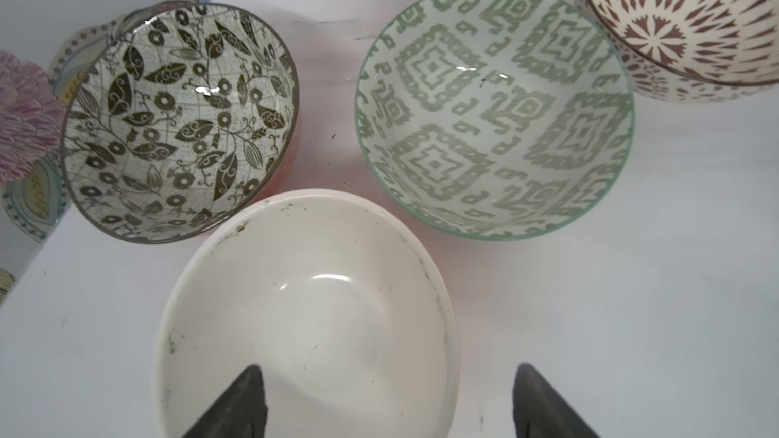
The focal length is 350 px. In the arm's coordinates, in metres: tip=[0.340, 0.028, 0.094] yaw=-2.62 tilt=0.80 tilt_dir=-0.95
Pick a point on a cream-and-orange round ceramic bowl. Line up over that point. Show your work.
Cream-and-orange round ceramic bowl: at (318, 296)
Going straight down, the gripper lands at: (402, 355)
Offset right in the image ≈ -0.046 m
Offset up in the image ≈ 0.028 m
Image right, in the arm's axes = (cos(yaw), sin(yaw)) = (cos(-2.62), sin(-2.62)) = (-0.867, -0.498)
Image up, in the arm's axes = (-sin(yaw), cos(yaw)) = (0.498, -0.867)
Move = offset right · image right + offset up · image up = -0.046 · (-0.867, -0.498) + 0.028 · (0.498, -0.867) = (0.054, -0.001) m
New position = tip + move = (0.340, 0.028) + (0.054, -0.001) = (0.394, 0.027) m
Distance to move = √(0.054² + (-0.001)²) = 0.054 m
Lined up already (within 0.02 m)? 0.054 ≥ 0.02, so no
